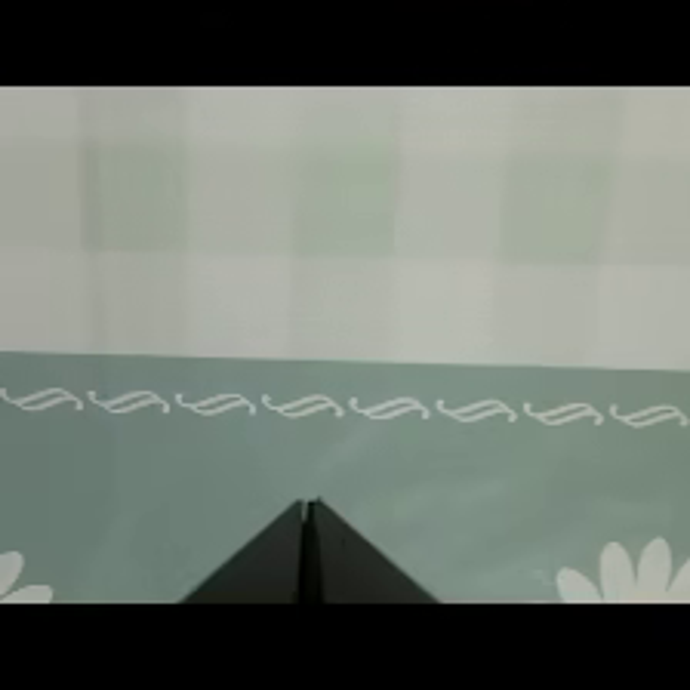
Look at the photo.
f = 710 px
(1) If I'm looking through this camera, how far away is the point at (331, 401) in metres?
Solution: 0.305 meters
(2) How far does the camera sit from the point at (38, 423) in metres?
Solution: 0.306 meters
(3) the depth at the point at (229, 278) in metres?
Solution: 0.291 meters
